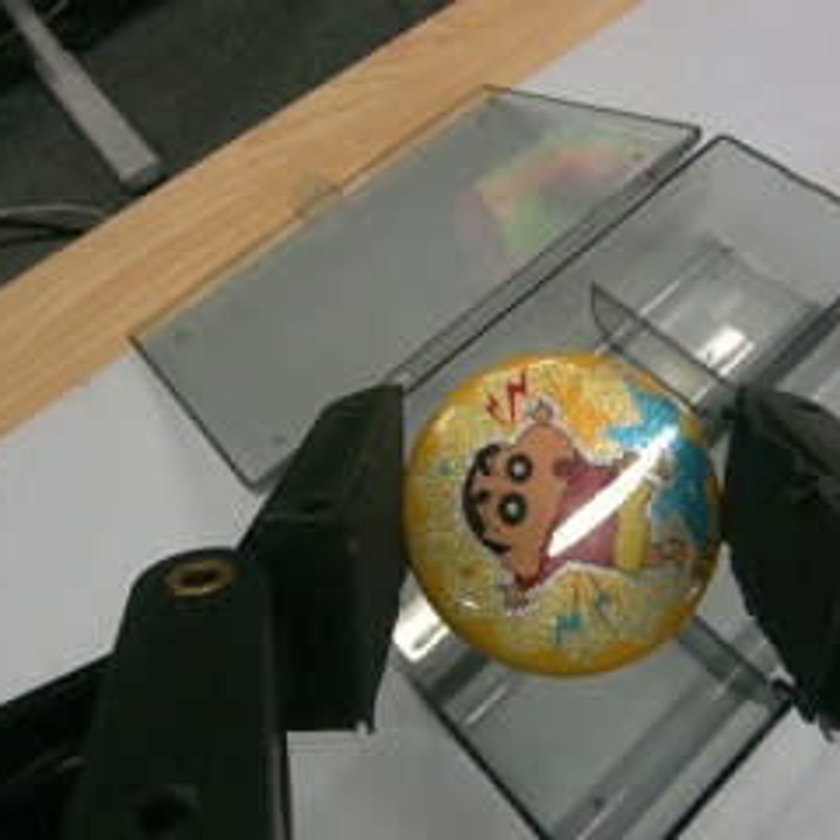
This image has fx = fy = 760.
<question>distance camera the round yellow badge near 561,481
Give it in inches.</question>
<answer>3.6 in.</answer>
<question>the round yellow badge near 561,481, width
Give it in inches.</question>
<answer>1.5 in.</answer>
